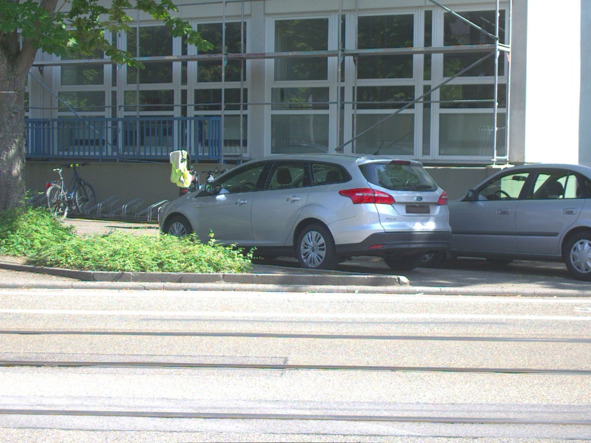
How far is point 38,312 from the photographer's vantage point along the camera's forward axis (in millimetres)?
11797

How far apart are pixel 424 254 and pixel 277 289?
6.98 ft

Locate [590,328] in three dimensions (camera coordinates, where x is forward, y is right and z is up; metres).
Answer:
(10.98, 2.55, -0.92)

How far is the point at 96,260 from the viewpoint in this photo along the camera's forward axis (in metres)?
14.6

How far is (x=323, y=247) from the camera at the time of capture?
15331mm

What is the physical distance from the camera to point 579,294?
14174mm

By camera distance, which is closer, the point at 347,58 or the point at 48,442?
the point at 48,442

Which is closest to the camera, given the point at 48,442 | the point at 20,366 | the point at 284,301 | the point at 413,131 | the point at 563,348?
the point at 48,442

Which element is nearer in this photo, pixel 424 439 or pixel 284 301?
pixel 424 439

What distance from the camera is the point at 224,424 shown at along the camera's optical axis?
6.92 metres

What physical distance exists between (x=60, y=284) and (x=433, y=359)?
6182 millimetres

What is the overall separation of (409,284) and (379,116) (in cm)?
1112

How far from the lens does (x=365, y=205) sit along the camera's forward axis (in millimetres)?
14905

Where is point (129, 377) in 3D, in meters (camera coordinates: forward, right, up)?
(8.32, -1.09, -1.02)

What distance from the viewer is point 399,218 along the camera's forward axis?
14894 mm

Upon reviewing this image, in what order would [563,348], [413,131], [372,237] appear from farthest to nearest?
[413,131] > [372,237] > [563,348]

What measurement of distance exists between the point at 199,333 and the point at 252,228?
19.9ft

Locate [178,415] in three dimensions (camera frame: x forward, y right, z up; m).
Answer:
(7.20, -0.66, -1.10)

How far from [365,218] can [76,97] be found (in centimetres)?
1518

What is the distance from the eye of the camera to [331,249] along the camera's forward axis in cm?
1523

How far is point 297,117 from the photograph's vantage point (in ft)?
83.8

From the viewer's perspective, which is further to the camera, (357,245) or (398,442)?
(357,245)

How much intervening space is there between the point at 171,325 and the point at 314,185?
201 inches
